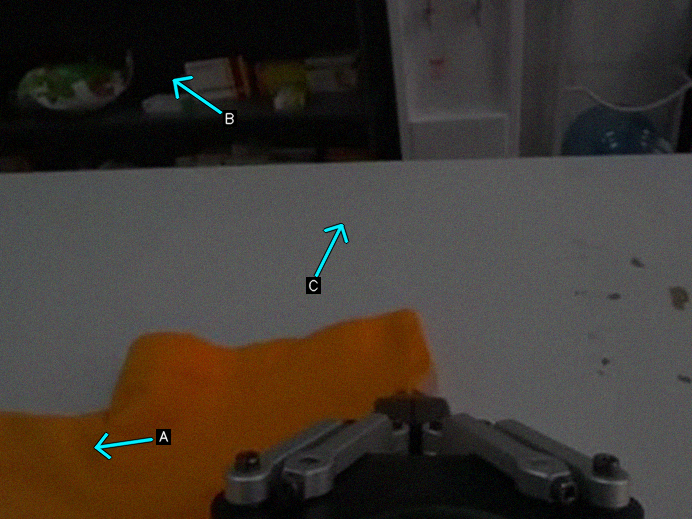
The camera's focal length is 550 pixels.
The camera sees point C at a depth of 35.3cm.
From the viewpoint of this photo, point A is 23.9cm away.
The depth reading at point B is 177.4cm.
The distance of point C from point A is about 18.6cm.
